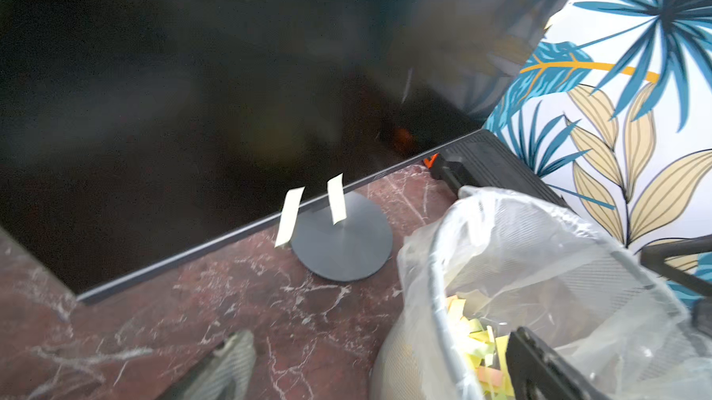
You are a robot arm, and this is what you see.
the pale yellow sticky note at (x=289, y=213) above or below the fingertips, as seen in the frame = Above.
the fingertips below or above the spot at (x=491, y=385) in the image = Above.
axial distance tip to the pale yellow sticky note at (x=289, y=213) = 0.186 metres.
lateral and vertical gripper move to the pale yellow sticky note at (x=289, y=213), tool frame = Left 0.099 metres, then down 0.066 metres.
